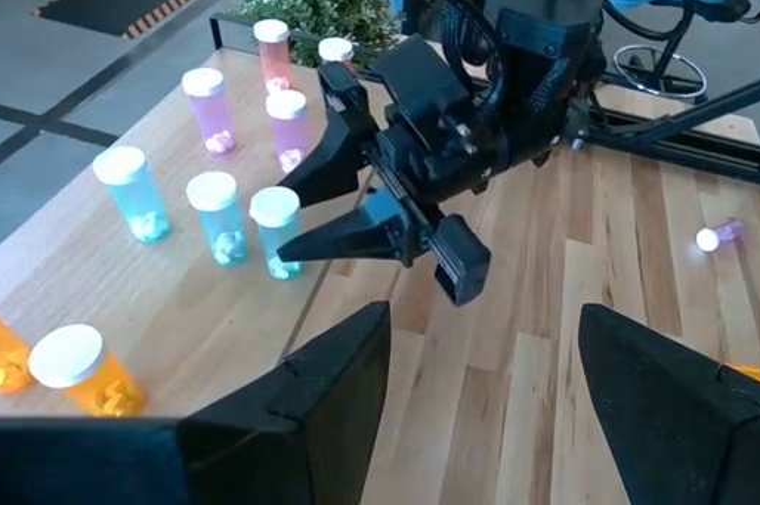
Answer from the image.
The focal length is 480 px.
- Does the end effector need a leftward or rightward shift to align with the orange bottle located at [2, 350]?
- Should be left.
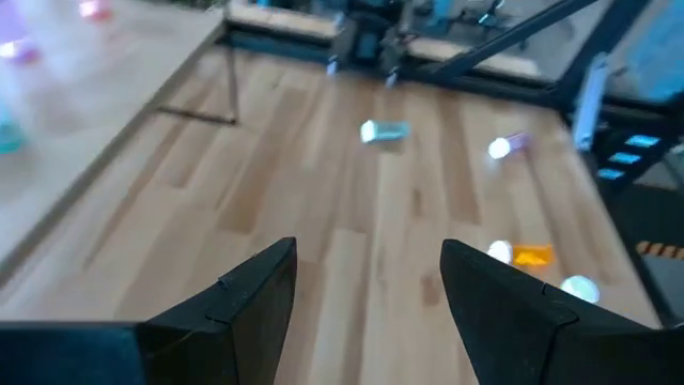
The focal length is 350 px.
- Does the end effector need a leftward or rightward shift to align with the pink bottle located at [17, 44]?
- Should be left.
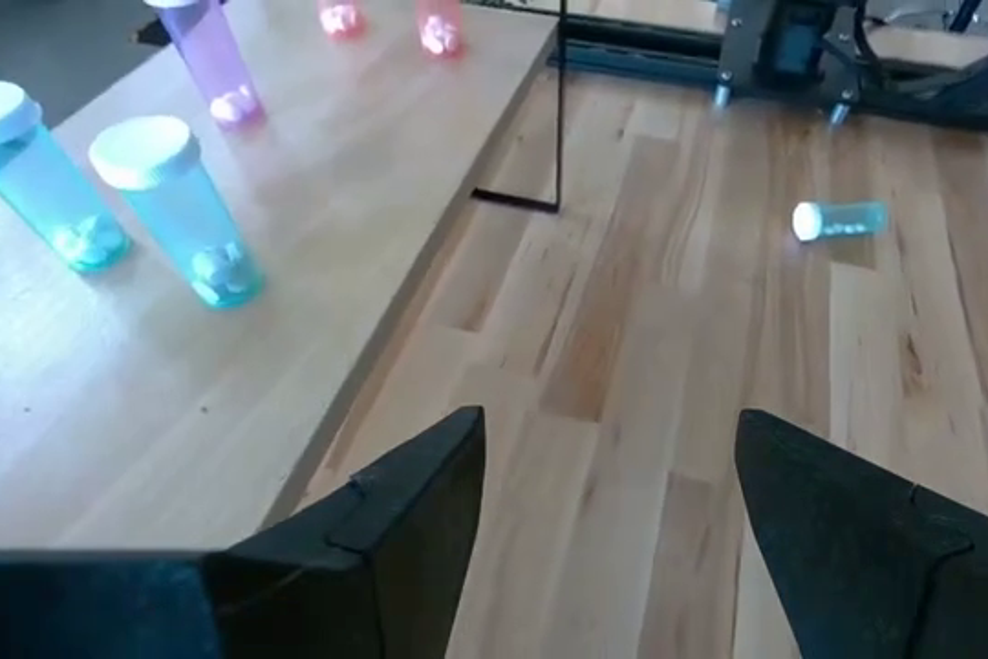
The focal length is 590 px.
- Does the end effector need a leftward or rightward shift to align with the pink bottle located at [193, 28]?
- Should be left.
